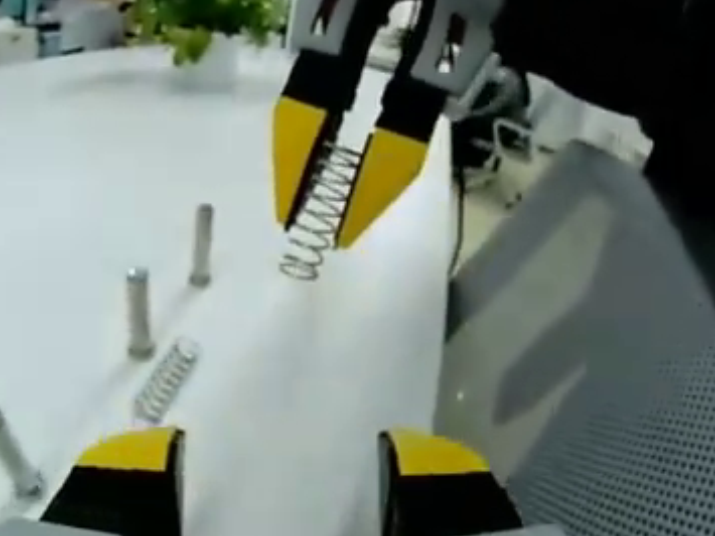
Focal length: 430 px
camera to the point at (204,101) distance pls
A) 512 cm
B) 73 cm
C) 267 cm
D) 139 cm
B
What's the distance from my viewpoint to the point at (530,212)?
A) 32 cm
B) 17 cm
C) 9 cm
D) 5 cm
A
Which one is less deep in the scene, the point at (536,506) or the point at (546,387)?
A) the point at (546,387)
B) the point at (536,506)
B
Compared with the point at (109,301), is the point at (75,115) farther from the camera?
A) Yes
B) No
A
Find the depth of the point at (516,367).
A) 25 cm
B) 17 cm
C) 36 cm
A
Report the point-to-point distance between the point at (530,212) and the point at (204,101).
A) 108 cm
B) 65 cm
B
